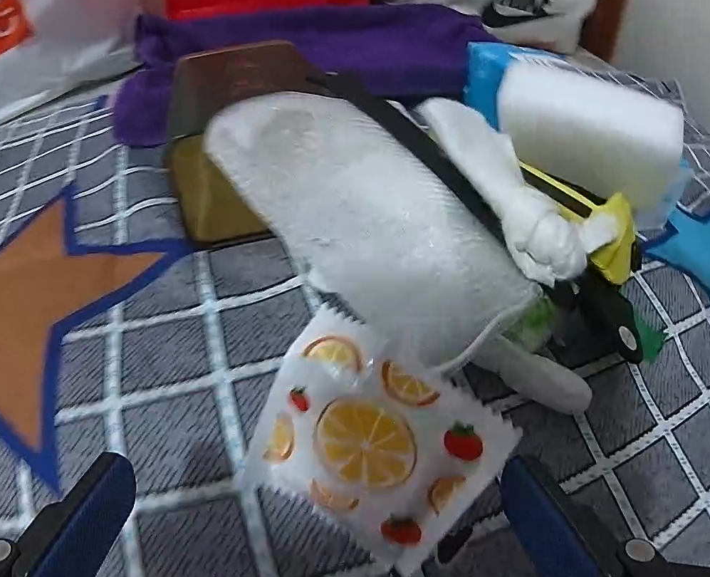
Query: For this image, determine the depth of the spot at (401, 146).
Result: 15.7 centimetres
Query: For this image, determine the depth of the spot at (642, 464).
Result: 15.0 centimetres
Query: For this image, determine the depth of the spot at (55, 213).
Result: 22.4 centimetres
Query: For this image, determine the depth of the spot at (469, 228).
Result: 14.4 centimetres
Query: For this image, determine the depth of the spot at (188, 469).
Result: 13.7 centimetres
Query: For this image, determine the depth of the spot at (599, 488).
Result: 14.3 centimetres
